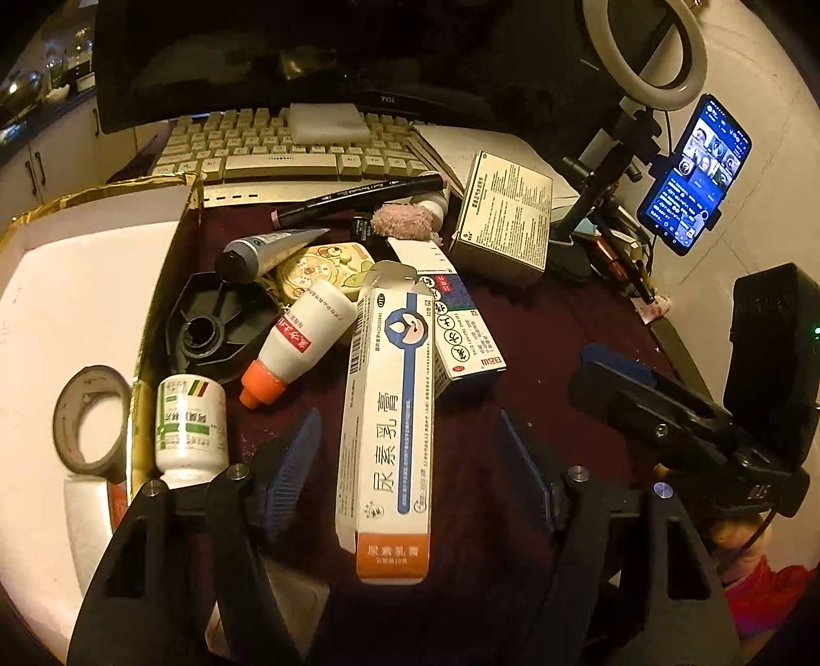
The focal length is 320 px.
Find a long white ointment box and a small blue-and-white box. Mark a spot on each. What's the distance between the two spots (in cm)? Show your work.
Long white ointment box: at (387, 425), depth ≈ 12.1 cm
Small blue-and-white box: at (462, 327), depth ≈ 16.2 cm
Gap across the image ≈ 5.4 cm
Depth gap = 16.2 - 12.1 = 4.1 cm
Distance = √(gap across the image² + depth gap²) = √(5.4² + 4.1²) = 6.8 cm
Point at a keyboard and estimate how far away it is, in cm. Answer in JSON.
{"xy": [287, 148], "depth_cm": 25.1}
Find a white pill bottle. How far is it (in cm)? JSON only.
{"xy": [190, 425], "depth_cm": 9.7}
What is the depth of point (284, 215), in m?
0.215
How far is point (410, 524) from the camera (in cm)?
10.7
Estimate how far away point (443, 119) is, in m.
0.342
